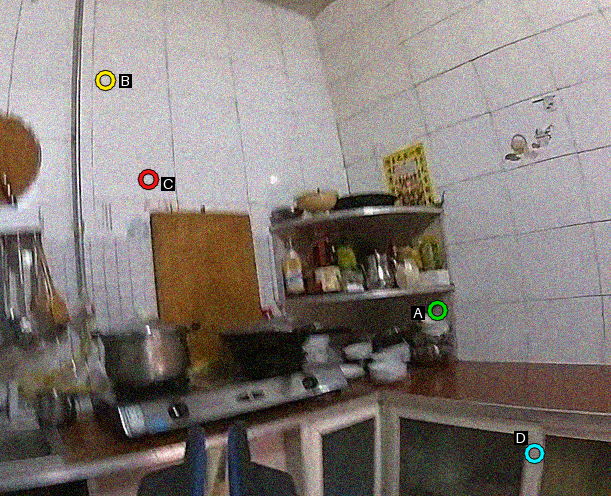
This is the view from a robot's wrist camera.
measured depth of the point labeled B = 5.0ft
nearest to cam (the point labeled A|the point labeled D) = The point labeled D
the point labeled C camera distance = 5.1ft
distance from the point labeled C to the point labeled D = 5.2ft
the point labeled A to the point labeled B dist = 5.6ft
